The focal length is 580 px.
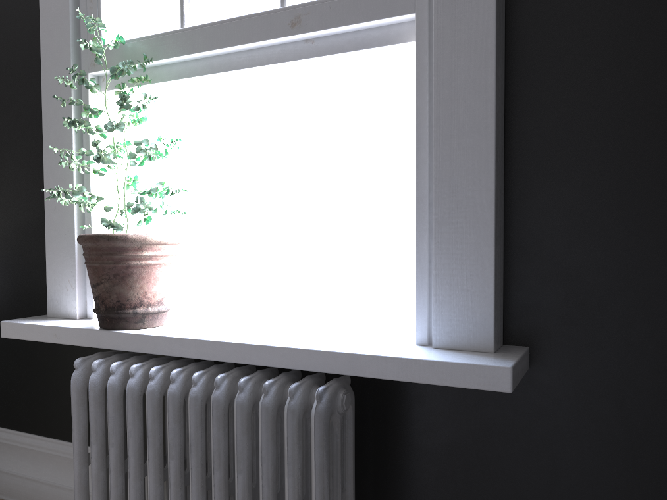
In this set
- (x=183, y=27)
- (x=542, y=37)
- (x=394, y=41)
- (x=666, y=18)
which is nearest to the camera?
(x=666, y=18)

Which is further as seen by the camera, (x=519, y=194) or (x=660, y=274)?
(x=519, y=194)

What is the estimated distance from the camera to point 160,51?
218 centimetres

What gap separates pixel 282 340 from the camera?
1.85 m

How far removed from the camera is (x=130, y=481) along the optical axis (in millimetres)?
1916

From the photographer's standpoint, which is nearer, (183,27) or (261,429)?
(261,429)

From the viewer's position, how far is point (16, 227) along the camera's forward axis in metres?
2.73

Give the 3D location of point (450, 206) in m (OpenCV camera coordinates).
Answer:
(0.34, -0.12, 1.68)

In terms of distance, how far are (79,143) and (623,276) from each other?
2.05m

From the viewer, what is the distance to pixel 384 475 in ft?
6.34

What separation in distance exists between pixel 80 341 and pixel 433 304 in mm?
1305

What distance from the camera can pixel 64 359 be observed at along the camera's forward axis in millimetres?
2606

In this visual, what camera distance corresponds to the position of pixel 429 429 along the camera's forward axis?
6.10ft

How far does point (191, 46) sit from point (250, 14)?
263 millimetres

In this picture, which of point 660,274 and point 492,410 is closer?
point 660,274

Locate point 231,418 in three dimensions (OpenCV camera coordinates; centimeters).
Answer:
(-32, 53, 183)

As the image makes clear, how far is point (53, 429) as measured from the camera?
2.65 m

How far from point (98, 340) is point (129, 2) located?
130cm

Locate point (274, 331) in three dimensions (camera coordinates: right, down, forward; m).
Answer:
(-0.21, 0.29, 2.04)

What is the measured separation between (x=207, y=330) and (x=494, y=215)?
106 centimetres

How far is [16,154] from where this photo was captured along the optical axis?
8.90 feet

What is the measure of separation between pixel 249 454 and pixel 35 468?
4.98 feet

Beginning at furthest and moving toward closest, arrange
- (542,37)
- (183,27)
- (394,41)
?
(183,27) → (394,41) → (542,37)
